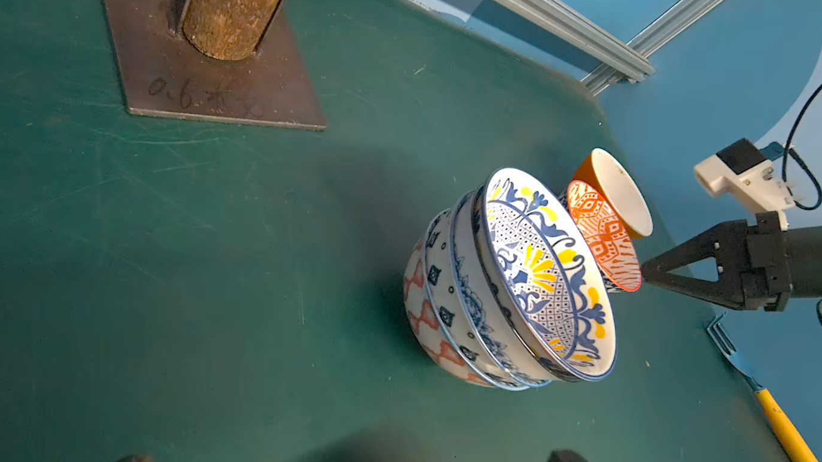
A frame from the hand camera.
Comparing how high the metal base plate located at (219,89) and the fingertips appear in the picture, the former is higher.
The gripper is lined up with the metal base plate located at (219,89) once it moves 88 mm left and 42 mm up.
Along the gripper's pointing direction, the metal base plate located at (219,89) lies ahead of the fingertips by 214 mm.
